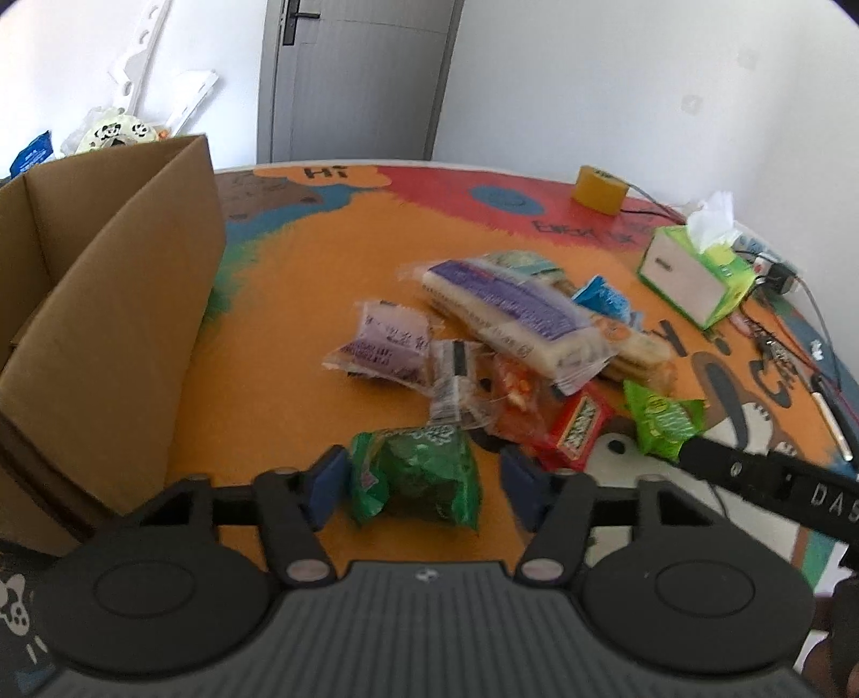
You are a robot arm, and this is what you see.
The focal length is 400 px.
> How long is it, the dark green snack packet at pixel <415, 475>?
[1] 0.05 meters
[2] 0.02 meters
1
> The orange cartoon mat at pixel <300, 278> from the tape roll at pixel <599, 191>, distance?
[1] 0.44 meters
[2] 0.14 meters
[3] 0.80 meters
[4] 0.25 meters
1
> Looking at this photo, what's the depth of the dark green snack packet at pixel <415, 475>?
[1] 0.13 meters
[2] 0.06 meters
[3] 0.03 meters
[4] 0.27 meters
1
> Find the depth of the open cardboard box at pixel <108, 300>.
[1] 0.04 meters
[2] 0.09 meters
2
